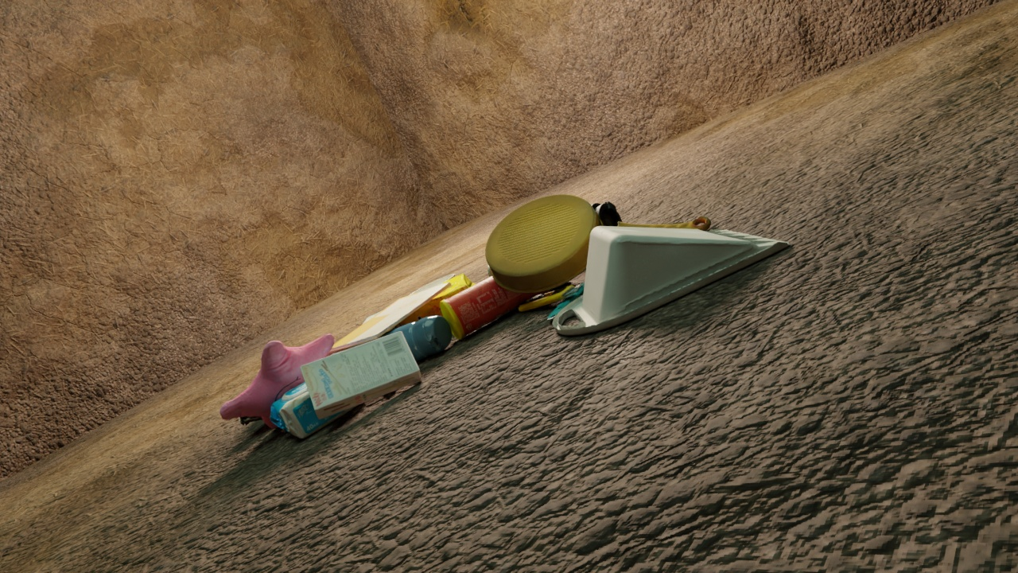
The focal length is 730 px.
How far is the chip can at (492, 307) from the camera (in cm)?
121.4
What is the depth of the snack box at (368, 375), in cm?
105.6
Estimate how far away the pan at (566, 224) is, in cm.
116.1
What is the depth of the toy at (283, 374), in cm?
116.2
